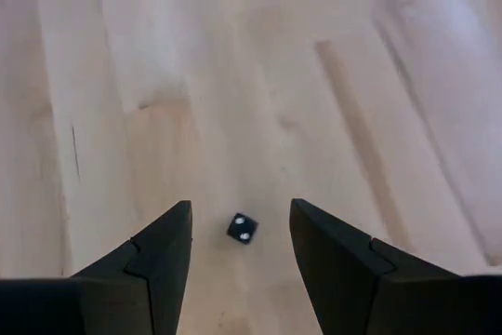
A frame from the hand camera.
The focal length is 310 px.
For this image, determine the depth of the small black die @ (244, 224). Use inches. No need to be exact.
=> 7
